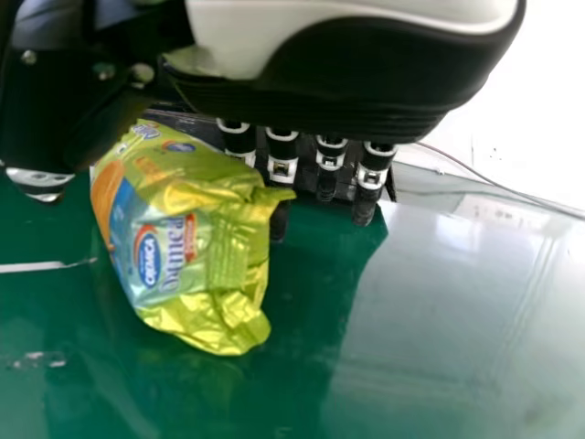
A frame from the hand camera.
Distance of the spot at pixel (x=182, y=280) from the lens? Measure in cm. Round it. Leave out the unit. 9
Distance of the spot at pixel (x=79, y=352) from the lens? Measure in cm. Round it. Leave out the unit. 8
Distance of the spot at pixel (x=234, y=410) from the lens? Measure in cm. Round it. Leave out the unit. 8
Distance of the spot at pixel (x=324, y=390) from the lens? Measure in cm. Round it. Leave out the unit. 9
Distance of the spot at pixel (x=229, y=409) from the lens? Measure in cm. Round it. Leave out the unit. 8
